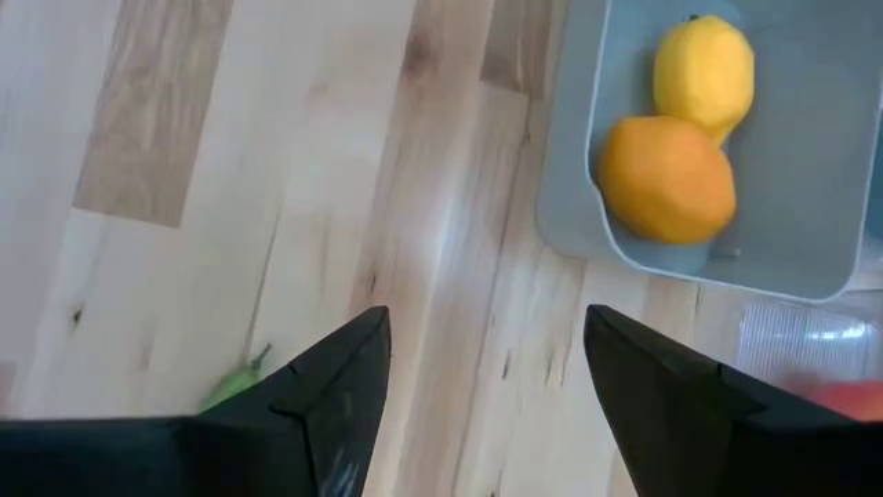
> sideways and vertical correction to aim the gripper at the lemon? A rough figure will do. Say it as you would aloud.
Right by thirteen centimetres and up by seven centimetres.
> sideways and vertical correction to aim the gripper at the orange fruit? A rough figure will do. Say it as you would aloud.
Right by ten centimetres and up by one centimetre.
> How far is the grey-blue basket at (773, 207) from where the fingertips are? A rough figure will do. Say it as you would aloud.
Twenty-three centimetres.
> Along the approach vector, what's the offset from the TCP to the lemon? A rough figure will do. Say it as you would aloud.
Sixteen centimetres.
